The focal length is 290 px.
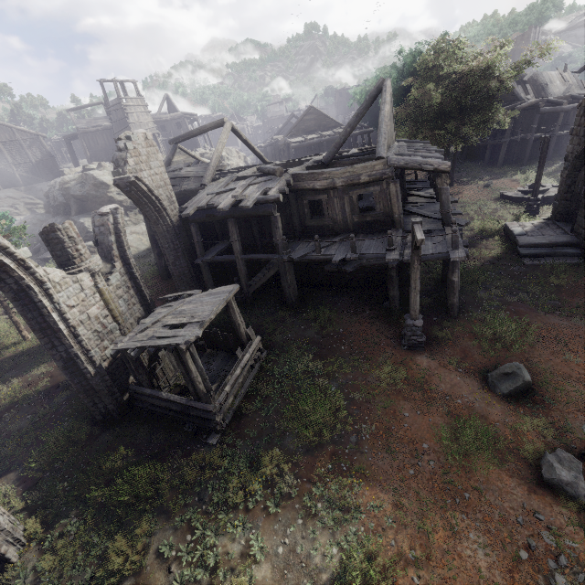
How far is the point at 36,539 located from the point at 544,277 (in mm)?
20348

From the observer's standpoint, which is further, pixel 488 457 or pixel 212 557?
pixel 488 457

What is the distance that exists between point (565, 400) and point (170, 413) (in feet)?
38.7

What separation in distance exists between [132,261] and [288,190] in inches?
279

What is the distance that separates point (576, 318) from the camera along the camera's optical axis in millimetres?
10805

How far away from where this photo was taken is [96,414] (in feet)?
32.0

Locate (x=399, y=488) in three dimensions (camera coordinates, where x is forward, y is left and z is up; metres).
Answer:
(7.02, -2.58, -4.71)

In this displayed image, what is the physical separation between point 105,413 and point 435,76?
98.8 feet

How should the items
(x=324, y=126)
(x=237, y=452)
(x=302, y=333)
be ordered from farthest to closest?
(x=324, y=126) → (x=302, y=333) → (x=237, y=452)

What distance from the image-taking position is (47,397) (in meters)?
11.7

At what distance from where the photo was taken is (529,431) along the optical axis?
7715mm

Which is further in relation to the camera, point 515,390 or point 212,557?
point 515,390

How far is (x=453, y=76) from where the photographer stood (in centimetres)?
2191

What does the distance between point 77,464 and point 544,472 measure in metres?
12.5

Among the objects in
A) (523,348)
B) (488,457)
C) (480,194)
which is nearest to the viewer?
(488,457)

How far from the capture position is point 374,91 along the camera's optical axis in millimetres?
14359

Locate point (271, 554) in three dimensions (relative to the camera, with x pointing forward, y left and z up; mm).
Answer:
(6328, 445, -5666)

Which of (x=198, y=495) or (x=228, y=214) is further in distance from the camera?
(x=228, y=214)

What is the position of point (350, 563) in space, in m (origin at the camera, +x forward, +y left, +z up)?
(5.98, -1.19, -5.54)

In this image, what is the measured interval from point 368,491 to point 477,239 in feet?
53.5

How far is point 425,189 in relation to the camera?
19.7 metres

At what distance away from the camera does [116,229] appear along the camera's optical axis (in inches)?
432

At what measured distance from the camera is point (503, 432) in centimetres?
784
